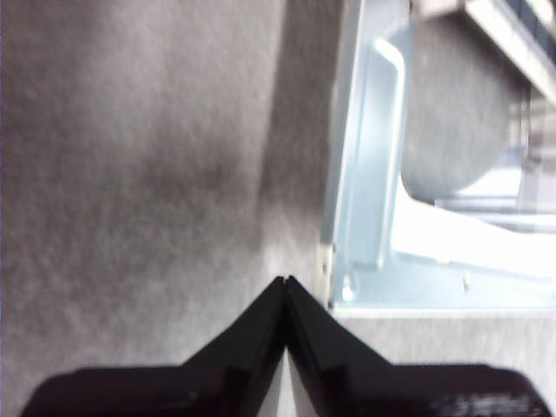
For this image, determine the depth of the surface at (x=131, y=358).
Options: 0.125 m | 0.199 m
0.125 m

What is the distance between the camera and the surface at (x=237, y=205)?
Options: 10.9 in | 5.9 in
5.9 in

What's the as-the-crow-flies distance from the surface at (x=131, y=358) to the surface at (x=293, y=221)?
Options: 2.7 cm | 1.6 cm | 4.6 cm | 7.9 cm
7.9 cm

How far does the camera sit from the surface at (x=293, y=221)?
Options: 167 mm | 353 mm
167 mm

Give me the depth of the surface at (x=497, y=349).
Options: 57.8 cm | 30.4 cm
30.4 cm

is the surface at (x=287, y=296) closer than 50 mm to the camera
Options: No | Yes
No

